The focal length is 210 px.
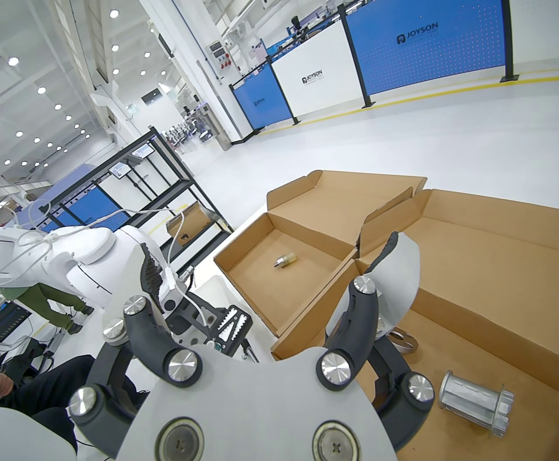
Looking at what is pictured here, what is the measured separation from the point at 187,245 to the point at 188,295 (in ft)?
3.783

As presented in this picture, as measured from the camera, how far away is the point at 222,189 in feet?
9.830

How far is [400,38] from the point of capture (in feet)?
7.184

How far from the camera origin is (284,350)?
0.324m

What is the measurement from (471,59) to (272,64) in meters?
2.596

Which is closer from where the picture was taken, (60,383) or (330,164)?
(60,383)

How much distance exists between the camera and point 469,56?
191.1 centimetres

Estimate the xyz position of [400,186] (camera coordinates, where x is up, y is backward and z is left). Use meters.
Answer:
(0.066, -0.485, -0.310)

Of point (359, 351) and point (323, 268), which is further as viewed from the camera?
point (323, 268)

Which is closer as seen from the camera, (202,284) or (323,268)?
(323,268)

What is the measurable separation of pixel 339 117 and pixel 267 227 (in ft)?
9.713

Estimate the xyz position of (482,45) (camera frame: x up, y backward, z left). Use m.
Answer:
(1.644, -1.780, -2.112)

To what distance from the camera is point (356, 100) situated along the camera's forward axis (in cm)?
308.5

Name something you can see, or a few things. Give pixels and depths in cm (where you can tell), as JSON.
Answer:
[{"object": "small metal fitting", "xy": [285, 260], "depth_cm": 51.6}, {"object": "metal ring", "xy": [404, 340]}, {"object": "silver cylinder", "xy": [474, 402]}]

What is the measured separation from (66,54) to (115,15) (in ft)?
3.282

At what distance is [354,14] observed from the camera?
7.573 ft

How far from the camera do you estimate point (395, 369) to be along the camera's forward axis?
0.236ft

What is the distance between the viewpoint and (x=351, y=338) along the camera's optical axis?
0.067 meters
